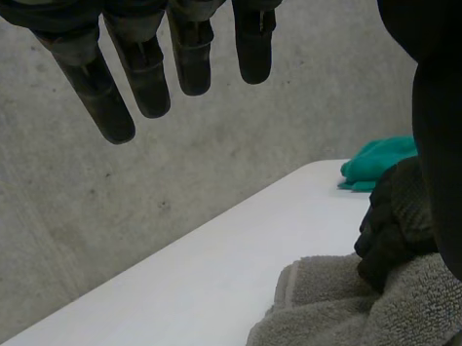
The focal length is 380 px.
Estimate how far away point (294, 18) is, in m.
0.937
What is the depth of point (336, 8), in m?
1.045
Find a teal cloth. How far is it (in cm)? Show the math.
Location: (379, 155)
Edge pixels: (343, 188), (407, 136)
Span in pixels = √((407 - 343)² + (188 - 136)²) = 82 px
Physical span ≈ 15.5 cm
Depth = focal length × physical span / span in pixels = 380 × 15.5 / 82 = 71.8 cm
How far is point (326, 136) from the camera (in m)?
1.063
